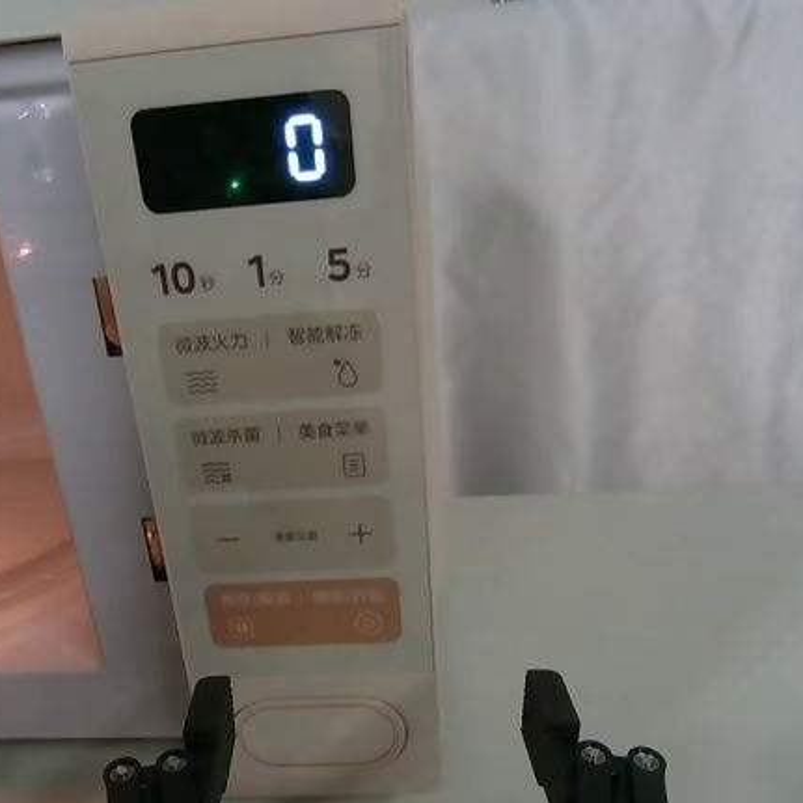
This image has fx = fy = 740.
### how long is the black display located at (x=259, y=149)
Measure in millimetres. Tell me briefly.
52 mm, roughly.

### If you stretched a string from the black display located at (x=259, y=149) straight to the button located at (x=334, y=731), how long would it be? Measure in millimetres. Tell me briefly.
My estimate is 176 mm.

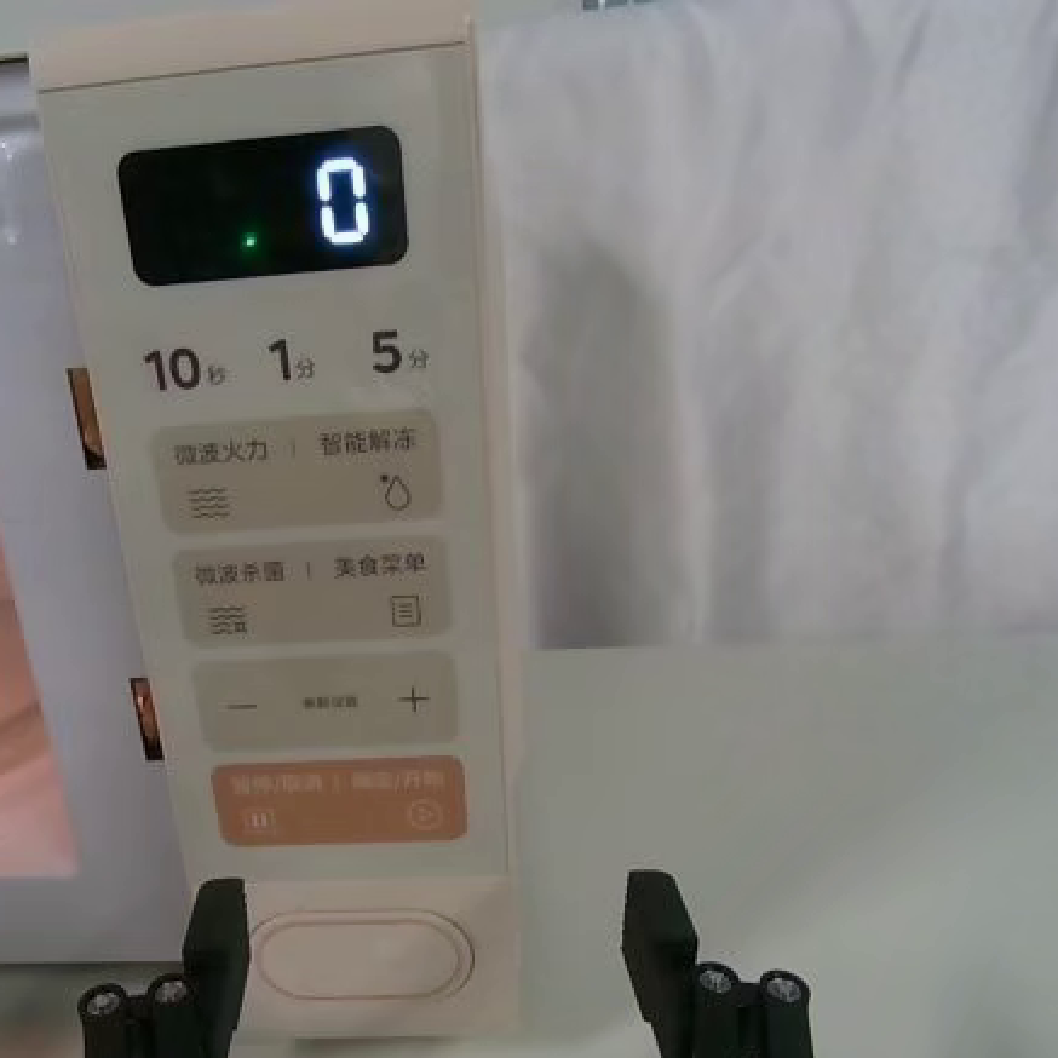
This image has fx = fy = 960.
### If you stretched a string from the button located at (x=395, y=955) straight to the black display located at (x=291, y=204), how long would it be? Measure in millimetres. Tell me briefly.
My estimate is 176 mm.

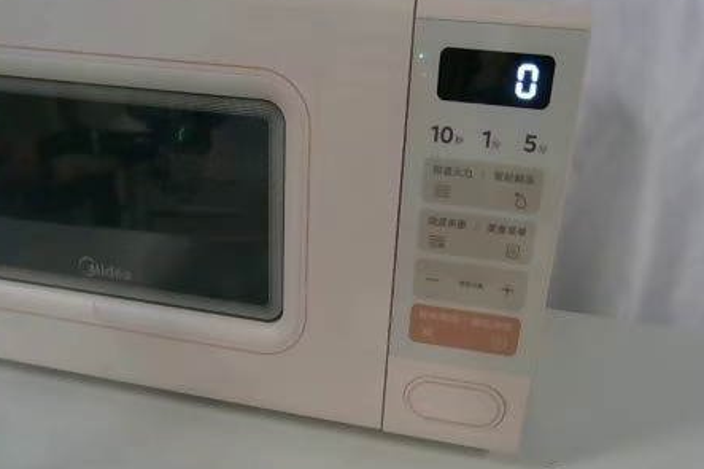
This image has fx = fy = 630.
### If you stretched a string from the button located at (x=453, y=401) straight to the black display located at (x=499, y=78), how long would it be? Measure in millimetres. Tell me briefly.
My estimate is 175 mm.

